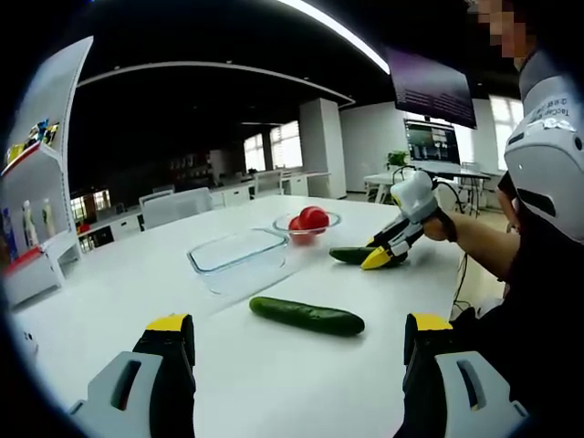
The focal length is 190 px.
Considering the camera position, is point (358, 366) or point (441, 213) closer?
point (358, 366)

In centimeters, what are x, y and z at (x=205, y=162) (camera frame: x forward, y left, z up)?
(369.8, 199.8, 126.7)

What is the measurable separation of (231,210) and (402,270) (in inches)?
36.92

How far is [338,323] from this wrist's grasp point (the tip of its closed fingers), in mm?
111

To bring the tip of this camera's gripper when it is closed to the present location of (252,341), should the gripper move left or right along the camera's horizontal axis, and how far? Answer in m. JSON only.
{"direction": "left", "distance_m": 0.056}

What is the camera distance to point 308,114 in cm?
407.6

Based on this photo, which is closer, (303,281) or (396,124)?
(303,281)

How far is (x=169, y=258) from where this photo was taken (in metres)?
0.465

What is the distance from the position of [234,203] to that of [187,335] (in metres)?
2.656

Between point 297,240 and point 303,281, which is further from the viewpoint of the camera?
point 297,240

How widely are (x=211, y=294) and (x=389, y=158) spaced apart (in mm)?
2910

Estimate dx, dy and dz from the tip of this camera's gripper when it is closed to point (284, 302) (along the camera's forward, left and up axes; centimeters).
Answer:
(11.6, 1.6, -5.8)

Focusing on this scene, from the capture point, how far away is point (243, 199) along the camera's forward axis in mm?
2674

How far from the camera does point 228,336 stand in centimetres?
21.4

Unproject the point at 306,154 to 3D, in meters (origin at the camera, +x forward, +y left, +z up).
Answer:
(4.466, -0.195, 1.613)

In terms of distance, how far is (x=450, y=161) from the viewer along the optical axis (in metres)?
0.731

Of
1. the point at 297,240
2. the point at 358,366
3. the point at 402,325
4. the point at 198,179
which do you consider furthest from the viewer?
the point at 198,179

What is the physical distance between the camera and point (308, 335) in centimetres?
21.3

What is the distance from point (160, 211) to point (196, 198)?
0.830 feet

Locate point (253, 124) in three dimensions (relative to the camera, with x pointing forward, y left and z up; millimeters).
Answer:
(4339, 1132, 2445)

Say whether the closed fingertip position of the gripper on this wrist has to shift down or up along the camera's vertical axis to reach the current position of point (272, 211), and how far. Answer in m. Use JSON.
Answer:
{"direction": "up", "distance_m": 0.098}

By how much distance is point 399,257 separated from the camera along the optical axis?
12.87 inches

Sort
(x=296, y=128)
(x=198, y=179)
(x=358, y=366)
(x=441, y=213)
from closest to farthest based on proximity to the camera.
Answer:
(x=358, y=366)
(x=441, y=213)
(x=198, y=179)
(x=296, y=128)

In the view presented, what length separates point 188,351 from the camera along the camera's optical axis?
0.229ft

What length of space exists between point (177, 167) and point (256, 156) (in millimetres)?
1952

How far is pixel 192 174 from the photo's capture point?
3.522 meters

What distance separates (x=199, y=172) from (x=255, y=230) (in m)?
3.884
